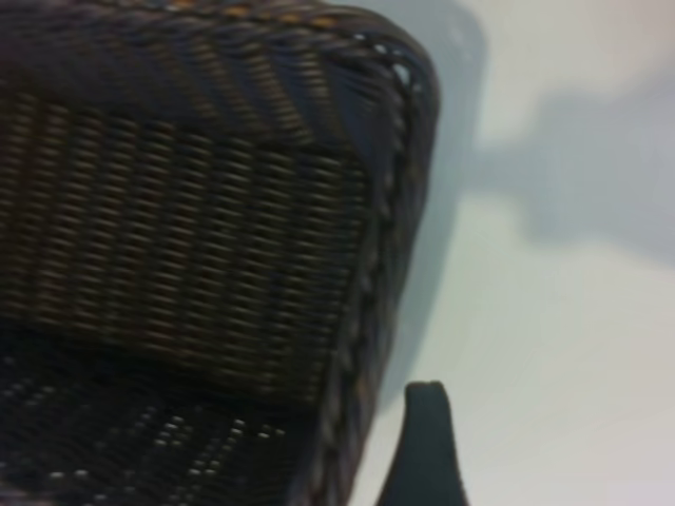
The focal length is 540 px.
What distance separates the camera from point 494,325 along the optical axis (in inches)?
10.96

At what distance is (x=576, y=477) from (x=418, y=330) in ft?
0.323

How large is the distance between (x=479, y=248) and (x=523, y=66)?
91 mm

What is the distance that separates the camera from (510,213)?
0.905ft

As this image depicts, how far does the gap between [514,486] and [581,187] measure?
14.9 centimetres

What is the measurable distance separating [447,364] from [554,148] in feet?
0.397

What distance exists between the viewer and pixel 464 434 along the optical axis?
272 millimetres

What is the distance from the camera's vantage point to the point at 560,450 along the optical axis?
0.854 ft

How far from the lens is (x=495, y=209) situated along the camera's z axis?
0.277 m

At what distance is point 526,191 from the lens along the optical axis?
0.273 metres

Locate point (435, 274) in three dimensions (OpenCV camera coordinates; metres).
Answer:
(0.049, 0.017, 0.283)

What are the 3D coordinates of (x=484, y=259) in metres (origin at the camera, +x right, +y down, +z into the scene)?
(0.074, 0.010, 0.280)

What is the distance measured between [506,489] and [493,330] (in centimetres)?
7.6

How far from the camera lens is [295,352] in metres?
0.287

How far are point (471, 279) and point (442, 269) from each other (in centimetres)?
1.6

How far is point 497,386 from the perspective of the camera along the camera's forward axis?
27.4cm

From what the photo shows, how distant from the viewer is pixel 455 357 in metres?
0.280

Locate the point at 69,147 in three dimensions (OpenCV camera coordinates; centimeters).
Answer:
(-15.8, -5.5, 31.8)
